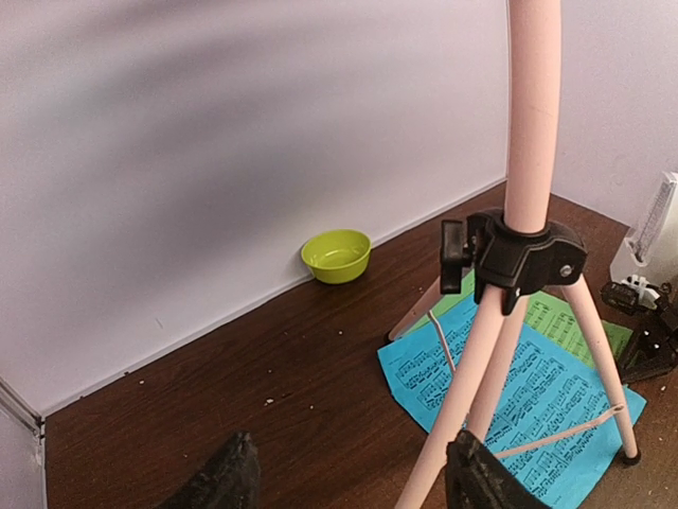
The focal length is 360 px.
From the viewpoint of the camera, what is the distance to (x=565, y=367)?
0.38 meters

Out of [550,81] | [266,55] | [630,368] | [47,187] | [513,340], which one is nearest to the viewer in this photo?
[550,81]

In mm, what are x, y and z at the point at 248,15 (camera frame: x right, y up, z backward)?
(-137, 341, -392)

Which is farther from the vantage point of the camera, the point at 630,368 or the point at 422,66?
the point at 422,66

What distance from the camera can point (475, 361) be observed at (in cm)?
14.7

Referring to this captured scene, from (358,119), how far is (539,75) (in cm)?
49.4

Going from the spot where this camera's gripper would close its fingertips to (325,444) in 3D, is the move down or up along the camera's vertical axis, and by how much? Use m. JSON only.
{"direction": "down", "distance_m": 0.143}

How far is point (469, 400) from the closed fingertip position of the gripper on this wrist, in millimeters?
80

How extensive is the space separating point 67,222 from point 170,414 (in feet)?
0.96

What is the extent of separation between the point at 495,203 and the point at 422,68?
332 mm

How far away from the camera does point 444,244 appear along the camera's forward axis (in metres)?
0.17

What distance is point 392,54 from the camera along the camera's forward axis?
539 mm

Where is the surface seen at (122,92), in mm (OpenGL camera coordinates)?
(-285, 218, -351)

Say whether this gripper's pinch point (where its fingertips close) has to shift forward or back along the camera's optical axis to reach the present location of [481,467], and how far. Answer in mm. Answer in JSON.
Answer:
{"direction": "back", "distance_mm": 23}

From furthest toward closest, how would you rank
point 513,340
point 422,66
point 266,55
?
point 422,66 → point 266,55 → point 513,340

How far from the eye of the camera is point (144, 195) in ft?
1.39

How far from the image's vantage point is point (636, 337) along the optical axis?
1.053 feet

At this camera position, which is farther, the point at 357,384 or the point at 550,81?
the point at 357,384

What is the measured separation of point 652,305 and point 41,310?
820mm

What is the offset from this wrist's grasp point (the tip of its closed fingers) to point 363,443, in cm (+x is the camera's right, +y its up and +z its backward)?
(1.5, -13.9, -26.0)

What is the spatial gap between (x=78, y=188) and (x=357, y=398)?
44.6 cm

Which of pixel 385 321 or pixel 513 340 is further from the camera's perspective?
pixel 385 321

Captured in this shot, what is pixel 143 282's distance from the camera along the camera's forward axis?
0.47m

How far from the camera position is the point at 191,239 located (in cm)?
48.8

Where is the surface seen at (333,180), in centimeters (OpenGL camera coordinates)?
(-2.6, 14.2, -58.6)

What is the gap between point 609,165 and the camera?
0.63 metres

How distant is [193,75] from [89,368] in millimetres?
472
